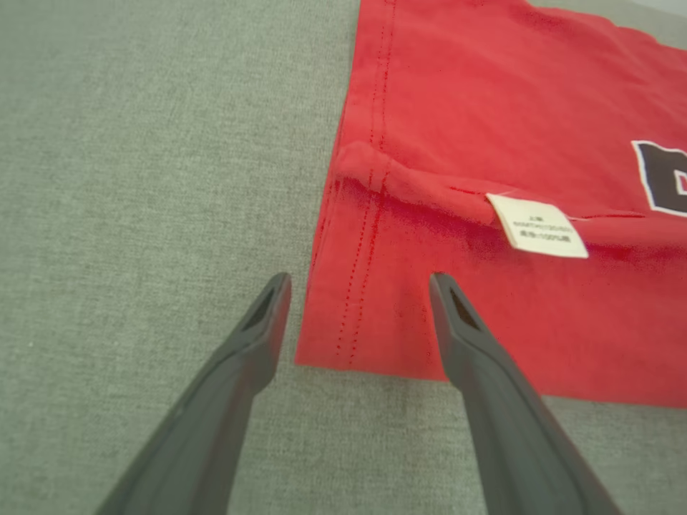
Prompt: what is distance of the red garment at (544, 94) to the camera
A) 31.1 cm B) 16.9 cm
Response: B) 16.9 cm

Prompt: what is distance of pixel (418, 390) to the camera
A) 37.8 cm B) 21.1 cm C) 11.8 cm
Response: C) 11.8 cm

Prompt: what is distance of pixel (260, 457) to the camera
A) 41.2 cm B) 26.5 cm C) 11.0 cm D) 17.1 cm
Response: C) 11.0 cm

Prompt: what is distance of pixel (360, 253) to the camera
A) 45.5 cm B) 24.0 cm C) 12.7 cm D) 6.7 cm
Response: C) 12.7 cm

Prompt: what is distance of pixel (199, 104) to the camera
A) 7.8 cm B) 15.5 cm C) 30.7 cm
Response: B) 15.5 cm

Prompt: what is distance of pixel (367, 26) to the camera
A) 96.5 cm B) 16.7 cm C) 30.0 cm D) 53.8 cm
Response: B) 16.7 cm

